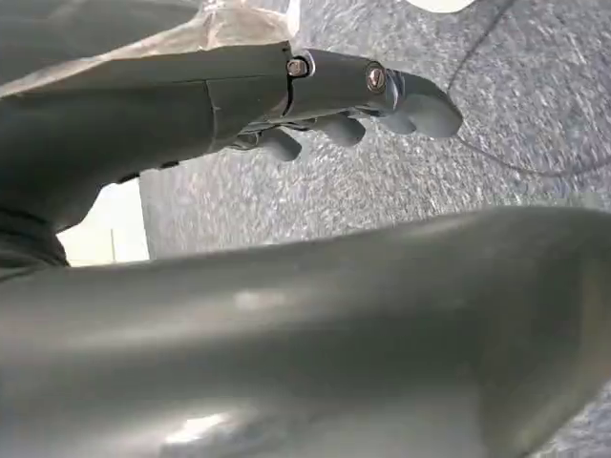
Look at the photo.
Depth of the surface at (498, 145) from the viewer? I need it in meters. roughly 0.533 meters
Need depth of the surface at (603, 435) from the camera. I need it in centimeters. roughly 44.7 centimeters
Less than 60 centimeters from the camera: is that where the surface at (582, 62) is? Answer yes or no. yes
